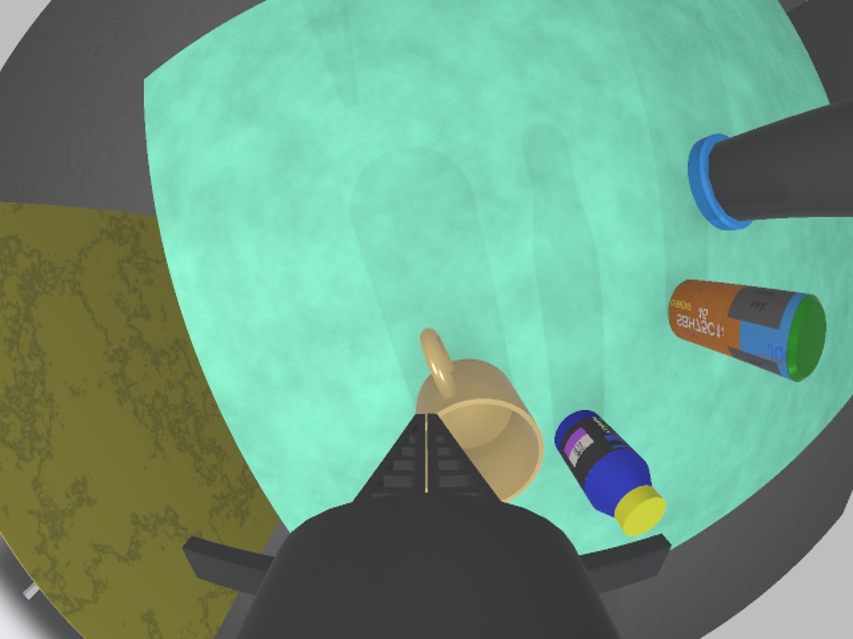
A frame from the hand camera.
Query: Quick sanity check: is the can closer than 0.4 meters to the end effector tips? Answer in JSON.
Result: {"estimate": true}
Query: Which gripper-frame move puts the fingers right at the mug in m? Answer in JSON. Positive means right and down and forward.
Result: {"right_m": 0.043, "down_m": 0.046, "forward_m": 0.091}
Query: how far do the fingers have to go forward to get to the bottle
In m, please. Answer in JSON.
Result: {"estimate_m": 0.012}
